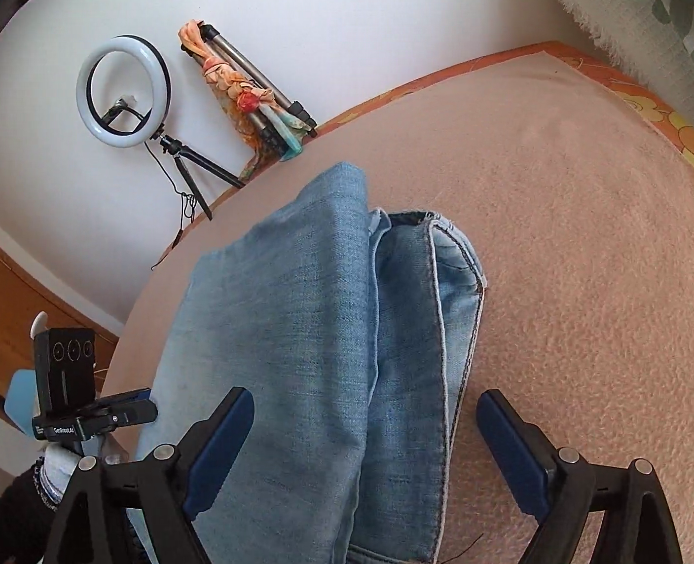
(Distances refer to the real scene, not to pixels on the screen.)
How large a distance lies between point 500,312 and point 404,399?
6.3 cm

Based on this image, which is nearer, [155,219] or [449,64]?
[449,64]

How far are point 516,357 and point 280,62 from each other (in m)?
0.545

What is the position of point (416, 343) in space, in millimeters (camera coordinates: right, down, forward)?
(25, 22, 106)

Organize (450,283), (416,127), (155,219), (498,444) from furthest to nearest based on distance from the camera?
(155,219), (416,127), (450,283), (498,444)

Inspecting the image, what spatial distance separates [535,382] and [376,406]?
0.215ft

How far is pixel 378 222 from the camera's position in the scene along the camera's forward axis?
130 mm

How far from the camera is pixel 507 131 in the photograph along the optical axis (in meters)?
0.199

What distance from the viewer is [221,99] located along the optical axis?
44.0cm

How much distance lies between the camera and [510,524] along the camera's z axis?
0.071m

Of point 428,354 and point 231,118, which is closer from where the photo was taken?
point 428,354

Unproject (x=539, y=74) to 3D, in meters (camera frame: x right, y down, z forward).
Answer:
(0.208, -0.237, 0.225)

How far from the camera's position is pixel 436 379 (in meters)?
0.095

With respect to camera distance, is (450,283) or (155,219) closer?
(450,283)

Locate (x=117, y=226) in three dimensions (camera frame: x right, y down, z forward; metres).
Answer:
(-0.718, -0.186, 0.733)

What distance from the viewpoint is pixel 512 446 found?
0.071 metres

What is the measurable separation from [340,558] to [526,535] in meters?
0.070

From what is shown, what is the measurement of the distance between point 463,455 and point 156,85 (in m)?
0.623

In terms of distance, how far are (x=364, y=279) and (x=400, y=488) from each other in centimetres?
8.0

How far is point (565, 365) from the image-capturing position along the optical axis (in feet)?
0.311

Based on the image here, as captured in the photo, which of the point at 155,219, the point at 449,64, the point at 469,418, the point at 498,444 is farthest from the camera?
the point at 155,219

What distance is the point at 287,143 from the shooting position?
1.547 ft

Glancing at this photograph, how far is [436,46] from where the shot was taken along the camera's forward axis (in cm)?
36.2
